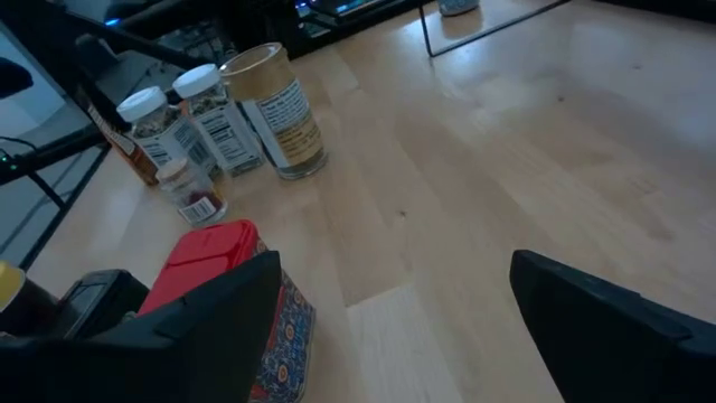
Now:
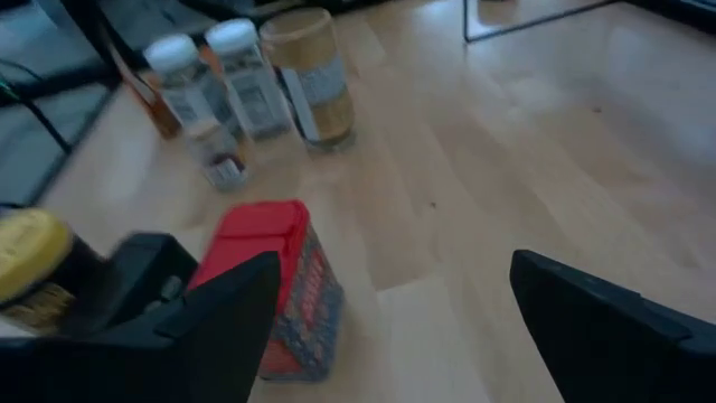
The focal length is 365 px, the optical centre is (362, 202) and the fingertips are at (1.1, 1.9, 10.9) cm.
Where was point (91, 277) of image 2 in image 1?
[42, 321]
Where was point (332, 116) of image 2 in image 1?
[298, 142]
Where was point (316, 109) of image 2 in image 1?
[279, 136]
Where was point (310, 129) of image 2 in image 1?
[278, 157]
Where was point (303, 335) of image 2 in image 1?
[266, 359]
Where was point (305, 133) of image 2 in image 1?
[275, 162]
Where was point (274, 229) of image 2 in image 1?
[219, 250]
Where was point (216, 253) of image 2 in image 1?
[163, 280]
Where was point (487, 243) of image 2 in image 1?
[458, 245]
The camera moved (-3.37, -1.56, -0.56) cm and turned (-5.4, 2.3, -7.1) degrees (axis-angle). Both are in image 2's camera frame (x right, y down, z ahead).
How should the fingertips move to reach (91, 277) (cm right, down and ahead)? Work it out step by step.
Match in image 1: (42, 321)
Lens distortion: small
Corrected for the turn = (42, 321) rotated by (5.4, -2.3, 7.1) degrees = (12, 246)
Shift in x = 12 - 91 = -79 px
Pixels from centre = 12 - 362 = -350 px
Depth = (focal length * move right - pixels from centre * move ahead) / shift = (365 * (-3.37) - (-350) * (-0.56)) / (-79) = (-1230.05 - 196) / (-79) = -1426.05 / (-79) = 18.1 cm
Right of the camera ≈ -13.7 cm
Down from the camera ≈ 3.8 cm
Offset = (right, down, depth) - fingertips = (-13.7, 3.8, 18.1) - (1.1, 1.9, 10.9) = (-14.8, 1.9, 7.2) cm
Between the fingers? no
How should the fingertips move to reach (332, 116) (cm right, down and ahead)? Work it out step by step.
Match in image 1: (298, 142)
Lens distortion: small
Corrected for the turn = (298, 142) rotated by (5.4, -2.3, 7.1) degrees = (292, 97)
Shift in x = 292 - 332 = -40 px
Pixels from centre = 292 - 362 = -70 px
Depth = (focal length * move right - pixels from centre * move ahead) / shift = (365 * (-3.37) - (-70) * (-0.56)) / (-40) = (-1230.05 - 39.2) / (-40) = -1269.25 / (-40) = 31.7 cm
Right of the camera = (x - centre x) * depth / focal length = (332 - 362) * 31.7 / 365 = -2.6 cm
Down from the camera = (y - centre y) * depth / focal length = (116 - 202) * 31.7 / 365 = -7.5 cm
Offset = (right, down, depth) - fingertips = (-2.6, -7.5, 31.7) - (1.1, 1.9, 10.9) = (-3.7, -9.4, 20.8) cm
Between the fingers? no
